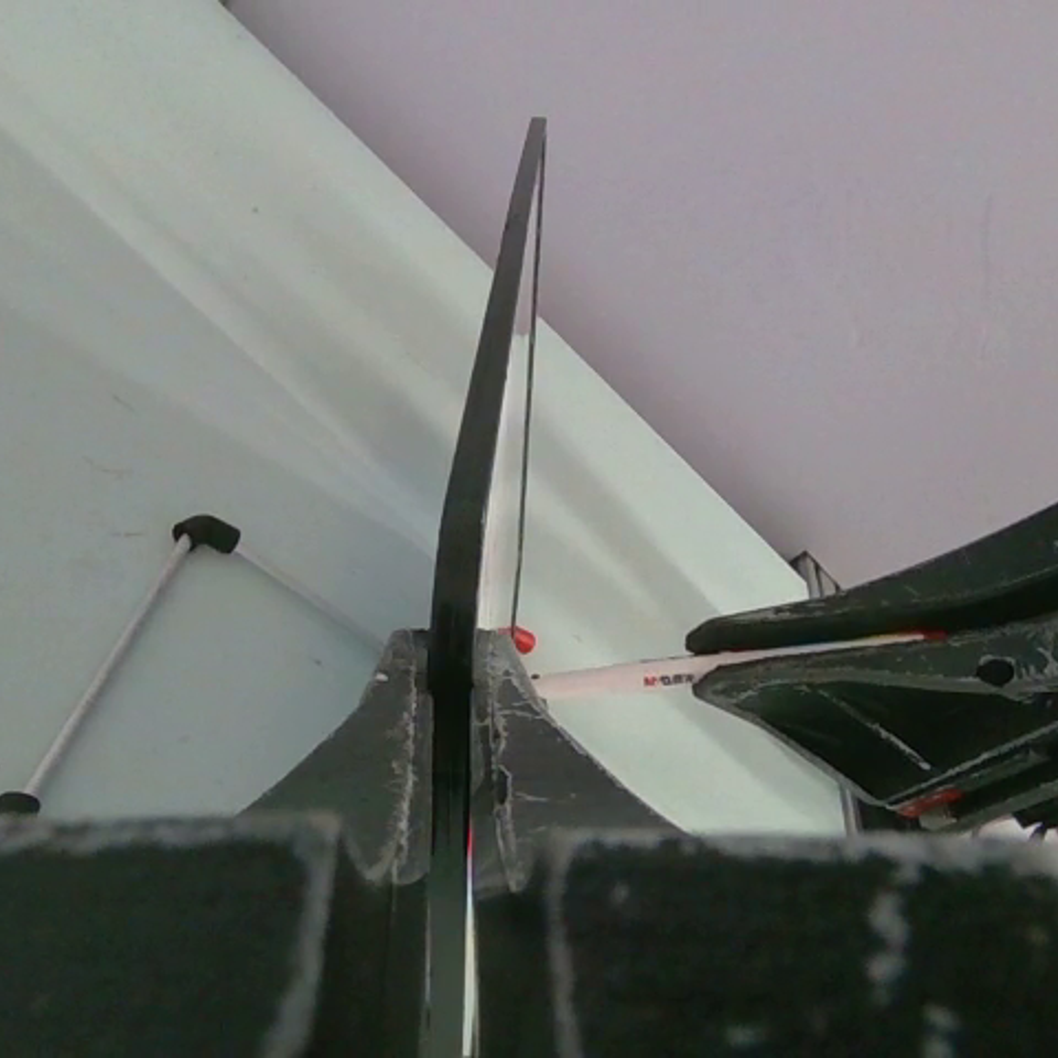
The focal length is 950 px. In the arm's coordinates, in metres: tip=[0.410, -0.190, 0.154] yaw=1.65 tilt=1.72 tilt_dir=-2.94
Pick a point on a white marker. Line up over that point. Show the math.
White marker: pixel (660, 673)
Spot straight below the gripper: (55, 1003)
Error right in the image ≈ 0.115 m
Error up in the image ≈ 0.094 m
Image right, in the arm's axes = (cos(yaw), sin(yaw)) = (cos(1.65), sin(1.65)) = (-0.079, 0.997)
Image up, in the arm's axes = (-sin(yaw), cos(yaw)) = (-0.997, -0.079)
Move = error right × image right + error up × image up = 0.115 × (-0.079, 0.997) + 0.094 × (-0.997, -0.079) = (-0.103, 0.107) m
New position = tip + move = (0.410, -0.190) + (-0.103, 0.107) = (0.307, -0.083) m
Distance to move = √((-0.103)² + 0.107²) = 0.149 m
Lined up before moving (within 0.02 m)? 0.149 ≥ 0.02, so no
